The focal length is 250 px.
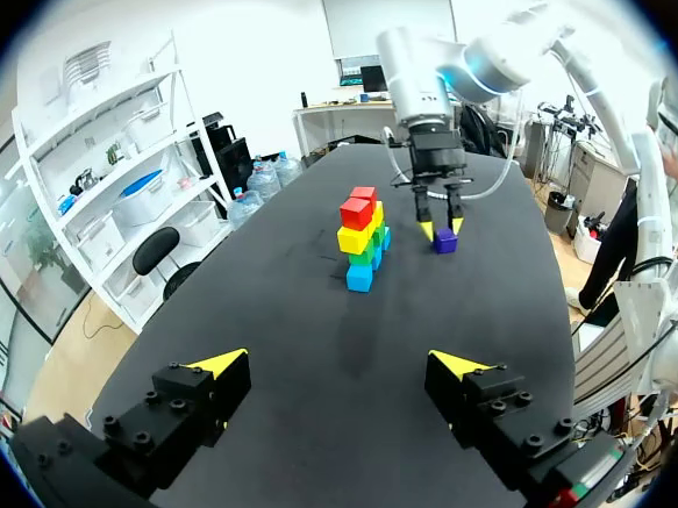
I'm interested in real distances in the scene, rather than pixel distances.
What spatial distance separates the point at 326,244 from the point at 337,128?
11.196 ft

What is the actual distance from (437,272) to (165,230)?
125.5cm

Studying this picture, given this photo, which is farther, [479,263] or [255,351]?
[479,263]

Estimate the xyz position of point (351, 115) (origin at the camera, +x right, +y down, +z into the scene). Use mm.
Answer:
(186, -1989, 3116)

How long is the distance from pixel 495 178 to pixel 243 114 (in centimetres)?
243.6

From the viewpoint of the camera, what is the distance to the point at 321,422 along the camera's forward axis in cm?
22.0

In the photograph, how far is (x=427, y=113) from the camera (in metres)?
0.304

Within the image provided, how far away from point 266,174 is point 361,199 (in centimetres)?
173.3

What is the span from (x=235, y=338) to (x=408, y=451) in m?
0.274

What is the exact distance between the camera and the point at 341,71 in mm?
2947

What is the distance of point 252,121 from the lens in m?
2.235

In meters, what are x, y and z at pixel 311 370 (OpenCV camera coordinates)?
(-0.034, 0.141, 0.273)

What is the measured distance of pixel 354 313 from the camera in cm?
32.9

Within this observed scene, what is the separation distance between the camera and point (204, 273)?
1.462ft

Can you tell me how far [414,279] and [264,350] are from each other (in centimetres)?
24.0

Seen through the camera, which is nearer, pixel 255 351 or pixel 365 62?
pixel 255 351

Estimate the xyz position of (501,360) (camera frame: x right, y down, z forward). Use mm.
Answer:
(201, 129, 231)

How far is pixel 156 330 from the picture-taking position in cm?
34.5

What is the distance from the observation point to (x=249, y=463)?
0.183 m

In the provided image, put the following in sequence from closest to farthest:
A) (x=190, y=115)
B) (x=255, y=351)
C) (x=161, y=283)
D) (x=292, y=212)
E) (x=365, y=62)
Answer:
(x=255, y=351) < (x=292, y=212) < (x=161, y=283) < (x=190, y=115) < (x=365, y=62)

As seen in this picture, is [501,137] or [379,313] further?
[501,137]

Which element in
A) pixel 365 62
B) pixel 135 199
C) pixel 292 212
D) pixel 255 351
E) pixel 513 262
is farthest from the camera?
pixel 365 62

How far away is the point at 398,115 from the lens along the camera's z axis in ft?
1.113
